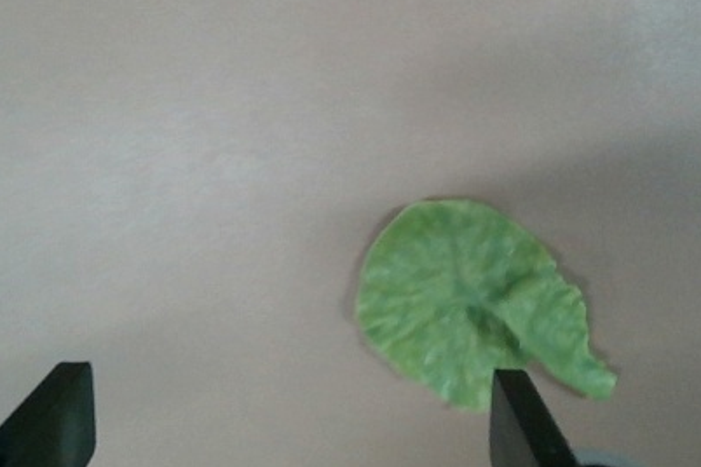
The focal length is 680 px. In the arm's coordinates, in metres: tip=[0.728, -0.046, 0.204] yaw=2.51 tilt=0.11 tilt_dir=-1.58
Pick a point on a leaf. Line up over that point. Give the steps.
Leaf: pixel (464, 297)
Going straight down, the gripper lands at: (344, 259)
Offset right in the picture: about 0.066 m
Offset up in the picture: about -0.020 m
Picture right, in the arm's axes = (cos(yaw), sin(yaw)) = (cos(2.51), sin(2.51)) = (-0.807, 0.590)
Picture up, in the arm's axes = (-sin(yaw), cos(yaw)) = (-0.590, -0.807)
Move = offset right * picture right + offset up * picture up = 0.066 * (-0.807, 0.590) + (-0.020) * (-0.590, -0.807) = (-0.041, 0.055) m
New position = tip + move = (0.728, -0.046) + (-0.041, 0.055) = (0.687, 0.009) m
Length of the move = sqrt((-0.041)^2 + 0.055^2) = 0.069 m
Lined up before the move (within 0.02 m)? 0.069 >= 0.02, so no
